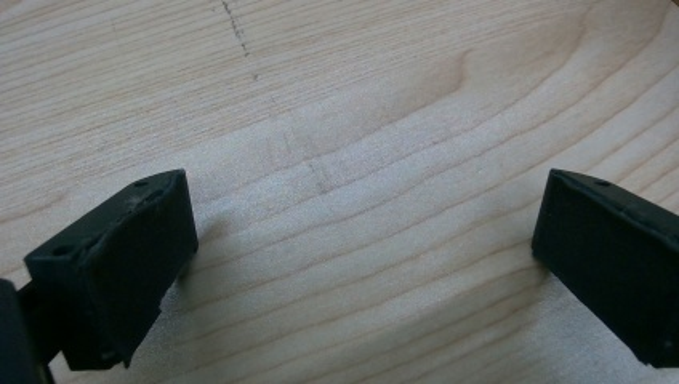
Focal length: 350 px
- Depth of point x=631, y=95 from the viewer, in centimetres? Return JSON.
- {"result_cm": 11.6}
- Find the depth of point x=580, y=242. Answer in centimetres. Return JSON.
- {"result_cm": 7.2}
- Find the depth of point x=521, y=114. Answer in centimetres. Return JSON.
- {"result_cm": 11.2}
- Is point x=489, y=77 more than 27 centimeters from where the picture was taken? Return JSON.
- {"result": false}
- How far off is point x=583, y=84 from whoever took this picture, in centimetres? Return JSON.
- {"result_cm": 11.7}
